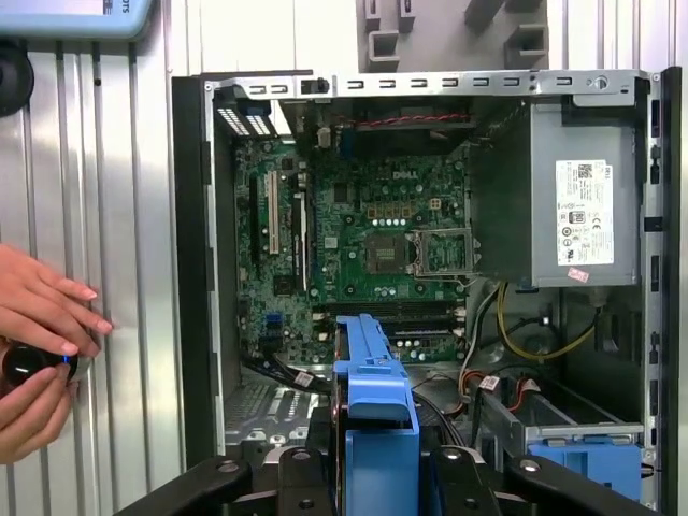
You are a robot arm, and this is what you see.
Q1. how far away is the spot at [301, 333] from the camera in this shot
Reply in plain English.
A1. Estimated at 458 mm.

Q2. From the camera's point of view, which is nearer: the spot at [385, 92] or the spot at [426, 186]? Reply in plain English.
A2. The spot at [385, 92] is the nearer one.

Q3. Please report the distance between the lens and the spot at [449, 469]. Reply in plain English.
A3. About 108 mm from the camera.

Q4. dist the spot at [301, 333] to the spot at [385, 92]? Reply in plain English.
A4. I'd say 263 mm.

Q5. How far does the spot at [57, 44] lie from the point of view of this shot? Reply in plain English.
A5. 467 mm from the camera.

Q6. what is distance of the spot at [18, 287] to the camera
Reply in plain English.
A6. Depth: 432 mm.

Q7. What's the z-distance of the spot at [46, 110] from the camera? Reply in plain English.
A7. That's 470 mm.

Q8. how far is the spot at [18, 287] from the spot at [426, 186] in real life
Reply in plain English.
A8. Around 435 mm, point to point.

